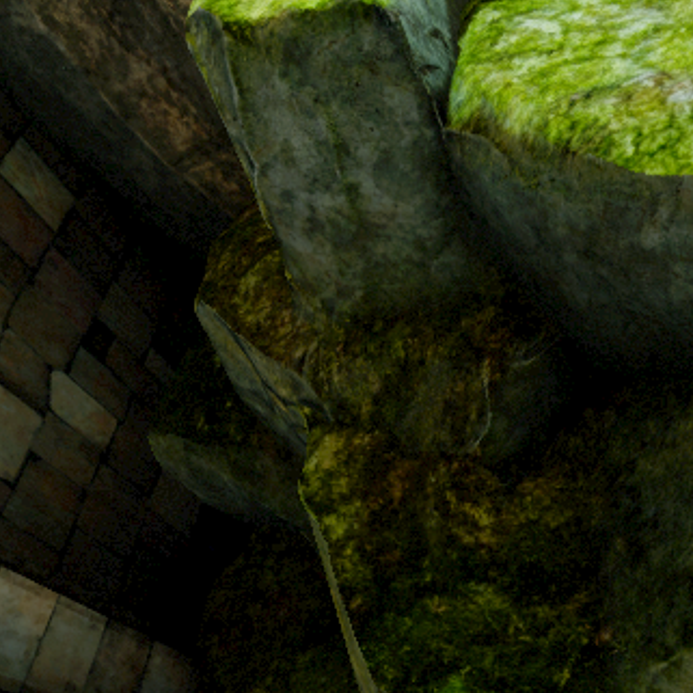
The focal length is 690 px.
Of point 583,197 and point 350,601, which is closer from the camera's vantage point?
point 583,197

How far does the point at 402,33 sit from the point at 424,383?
124cm

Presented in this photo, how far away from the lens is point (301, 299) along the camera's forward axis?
10.6ft

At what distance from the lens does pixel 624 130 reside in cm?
187

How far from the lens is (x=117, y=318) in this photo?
6815 millimetres

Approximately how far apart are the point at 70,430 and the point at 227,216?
7.88 ft

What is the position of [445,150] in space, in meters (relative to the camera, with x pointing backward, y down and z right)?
(-2.56, -0.69, 0.37)

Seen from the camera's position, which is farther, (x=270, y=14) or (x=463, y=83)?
(x=270, y=14)

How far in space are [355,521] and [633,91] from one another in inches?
72.7

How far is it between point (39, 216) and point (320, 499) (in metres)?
4.49

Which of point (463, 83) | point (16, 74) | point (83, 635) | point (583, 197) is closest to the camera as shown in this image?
point (583, 197)

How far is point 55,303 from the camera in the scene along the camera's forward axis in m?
6.20

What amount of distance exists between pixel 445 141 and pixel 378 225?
416mm

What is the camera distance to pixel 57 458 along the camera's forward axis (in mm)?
5740

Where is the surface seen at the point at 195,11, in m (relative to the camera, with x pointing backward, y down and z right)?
(-2.81, -1.19, -0.51)

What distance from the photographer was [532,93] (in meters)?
2.19

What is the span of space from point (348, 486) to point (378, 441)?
230 millimetres

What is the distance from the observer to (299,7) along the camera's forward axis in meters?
2.51

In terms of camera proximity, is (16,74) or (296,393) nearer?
(296,393)

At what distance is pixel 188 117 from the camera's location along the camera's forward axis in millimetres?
4519

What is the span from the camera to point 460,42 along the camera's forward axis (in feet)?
8.87

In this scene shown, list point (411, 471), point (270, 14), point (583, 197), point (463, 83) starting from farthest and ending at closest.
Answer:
point (411, 471) > point (270, 14) > point (463, 83) > point (583, 197)

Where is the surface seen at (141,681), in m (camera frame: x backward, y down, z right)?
(-4.17, 2.02, -1.21)
